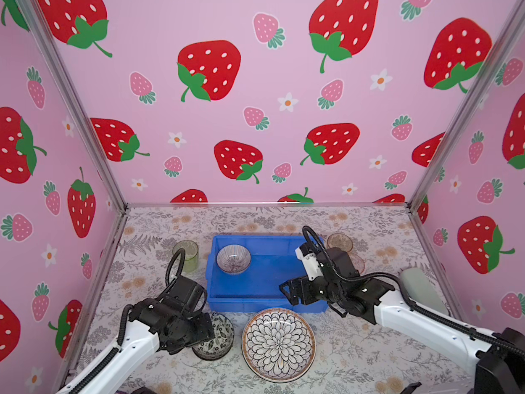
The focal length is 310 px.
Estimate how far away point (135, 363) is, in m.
0.512
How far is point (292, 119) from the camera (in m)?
1.004
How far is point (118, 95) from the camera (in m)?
0.939
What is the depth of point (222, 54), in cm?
85.2
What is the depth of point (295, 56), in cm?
86.2
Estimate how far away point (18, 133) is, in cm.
73.1
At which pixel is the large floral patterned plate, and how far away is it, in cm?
(278, 345), 86.6 cm
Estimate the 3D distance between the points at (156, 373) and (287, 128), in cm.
84.4
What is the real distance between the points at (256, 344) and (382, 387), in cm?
35.0
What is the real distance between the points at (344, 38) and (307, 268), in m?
0.624
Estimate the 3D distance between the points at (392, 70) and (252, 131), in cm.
45.0
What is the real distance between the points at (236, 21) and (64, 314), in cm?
95.0
